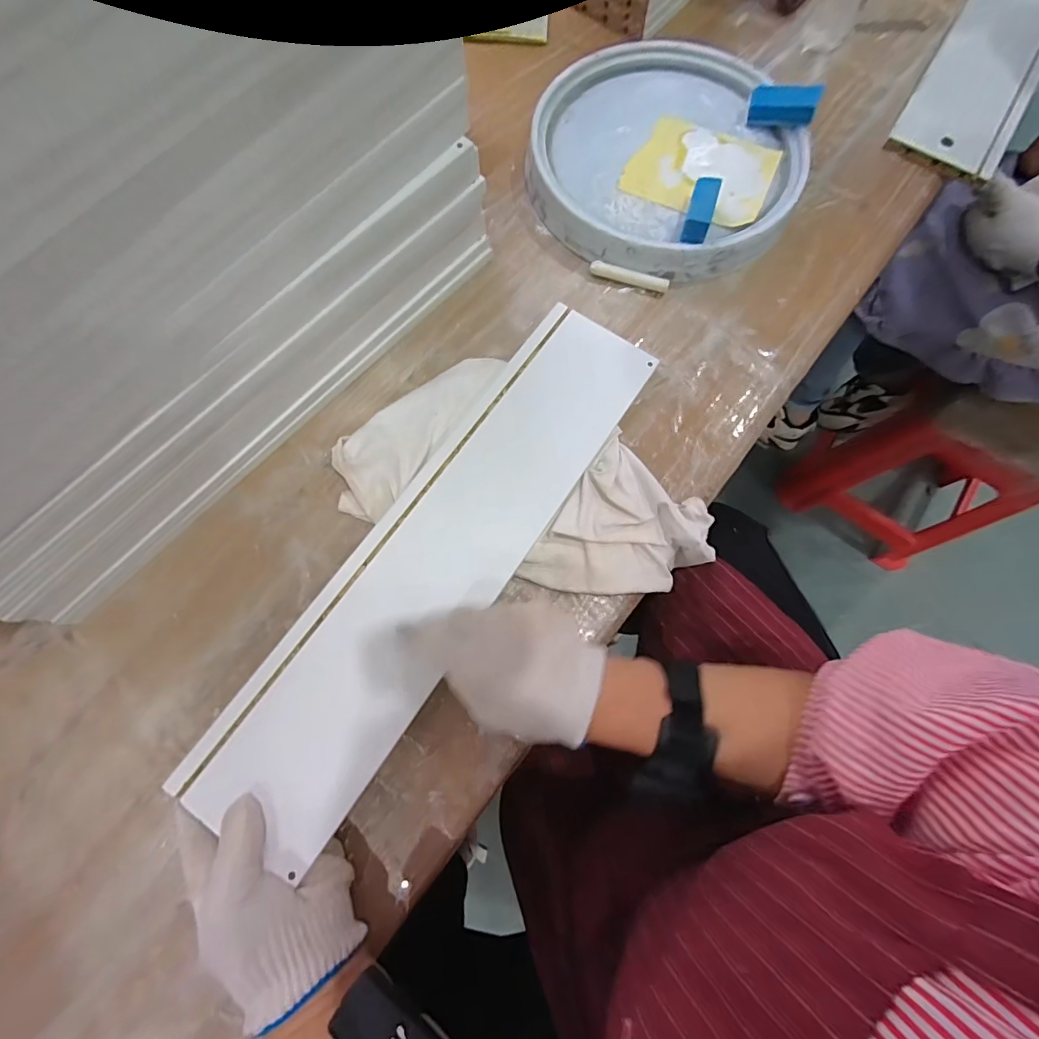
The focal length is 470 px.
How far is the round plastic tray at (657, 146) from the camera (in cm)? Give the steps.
Endpoints: (526, 161), (811, 161)
True span ~ 31.0 cm
Apparent span = 811 - 526 = 285 px
Distance = focal length * true span / apparent span = 470 * 31.0 / 285 = 51.1 cm
